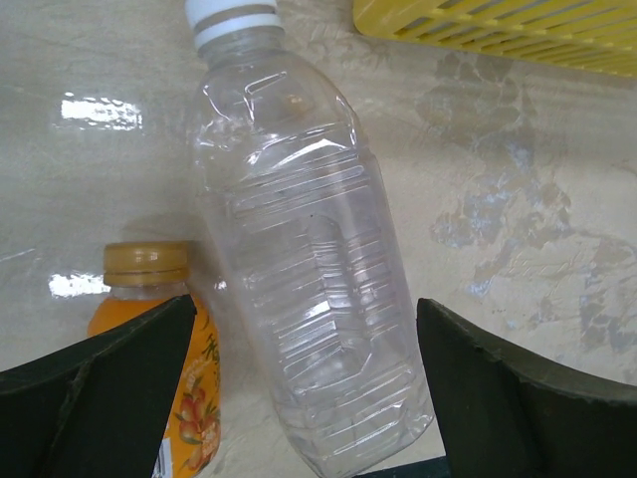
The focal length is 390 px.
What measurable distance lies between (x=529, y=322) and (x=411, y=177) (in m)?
0.162

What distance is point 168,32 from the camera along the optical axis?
0.660 ft

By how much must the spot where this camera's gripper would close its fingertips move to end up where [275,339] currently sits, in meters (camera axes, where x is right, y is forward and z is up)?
(-0.014, 0.024, -0.019)

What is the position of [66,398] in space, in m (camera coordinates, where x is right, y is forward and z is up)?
(-0.050, 0.074, -0.030)

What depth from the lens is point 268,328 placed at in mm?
171

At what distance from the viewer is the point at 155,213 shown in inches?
8.47

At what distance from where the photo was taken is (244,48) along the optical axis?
0.524ft

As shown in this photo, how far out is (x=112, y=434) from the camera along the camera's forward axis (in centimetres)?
9.1

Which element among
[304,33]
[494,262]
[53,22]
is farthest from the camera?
[494,262]

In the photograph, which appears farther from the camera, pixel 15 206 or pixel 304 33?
pixel 304 33

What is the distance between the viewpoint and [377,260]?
0.173 meters

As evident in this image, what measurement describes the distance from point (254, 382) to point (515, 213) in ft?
0.728

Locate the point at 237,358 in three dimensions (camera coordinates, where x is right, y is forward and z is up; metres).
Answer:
(-0.055, 0.244, -0.073)

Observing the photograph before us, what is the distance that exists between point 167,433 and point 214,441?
0.033 meters

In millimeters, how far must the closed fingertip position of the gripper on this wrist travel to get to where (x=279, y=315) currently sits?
26

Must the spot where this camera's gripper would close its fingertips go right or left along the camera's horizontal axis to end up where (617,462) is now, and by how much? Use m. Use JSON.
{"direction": "right", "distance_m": 0.049}

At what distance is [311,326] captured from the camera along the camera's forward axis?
0.173m

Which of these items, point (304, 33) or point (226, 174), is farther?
point (304, 33)

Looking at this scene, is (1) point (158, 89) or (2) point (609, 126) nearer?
(1) point (158, 89)

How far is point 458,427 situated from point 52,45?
239 mm

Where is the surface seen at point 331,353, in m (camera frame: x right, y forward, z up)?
(0.003, 0.176, -0.050)

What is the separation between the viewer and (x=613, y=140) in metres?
0.304

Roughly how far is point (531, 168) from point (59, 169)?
0.996ft

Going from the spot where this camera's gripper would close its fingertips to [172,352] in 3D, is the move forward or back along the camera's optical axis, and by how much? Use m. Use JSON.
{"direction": "back", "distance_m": 0.020}

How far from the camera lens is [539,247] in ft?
0.988

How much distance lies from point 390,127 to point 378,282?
4.62 inches

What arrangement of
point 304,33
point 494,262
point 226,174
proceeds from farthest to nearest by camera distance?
point 494,262 → point 304,33 → point 226,174
